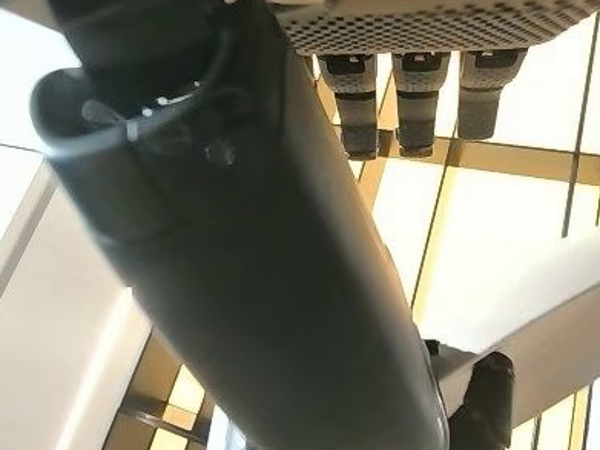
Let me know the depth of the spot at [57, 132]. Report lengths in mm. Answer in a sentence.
The depth is 56 millimetres.
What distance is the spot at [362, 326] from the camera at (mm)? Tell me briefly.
70 millimetres, roughly.
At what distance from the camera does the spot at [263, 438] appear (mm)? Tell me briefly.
Somewhere near 78 millimetres.
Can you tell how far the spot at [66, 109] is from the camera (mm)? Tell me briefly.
Roughly 57 millimetres from the viewpoint.
